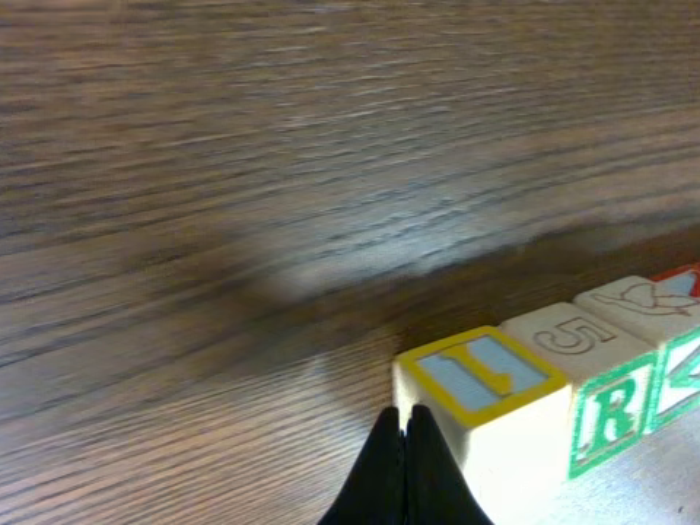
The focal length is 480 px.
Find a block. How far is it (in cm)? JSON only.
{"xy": [607, 362], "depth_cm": 11.2}
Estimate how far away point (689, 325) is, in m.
0.13
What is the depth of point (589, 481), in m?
0.19
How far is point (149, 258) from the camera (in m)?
0.08
